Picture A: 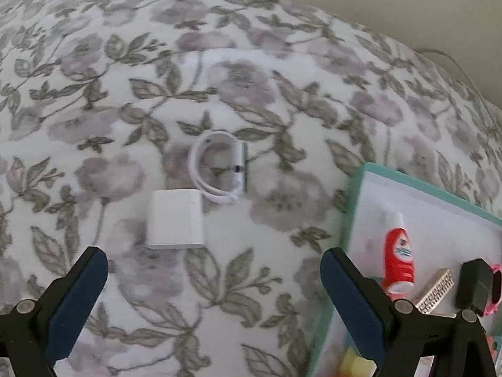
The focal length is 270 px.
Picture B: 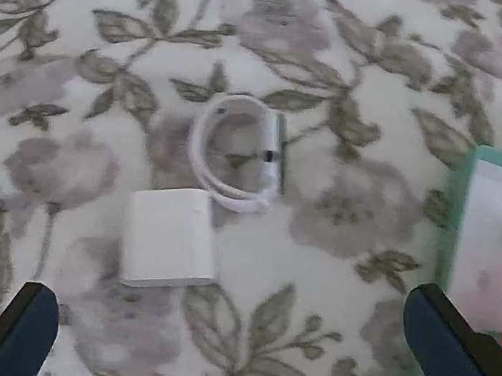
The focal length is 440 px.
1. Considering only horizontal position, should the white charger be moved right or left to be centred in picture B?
Right.
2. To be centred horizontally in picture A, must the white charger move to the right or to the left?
Right.
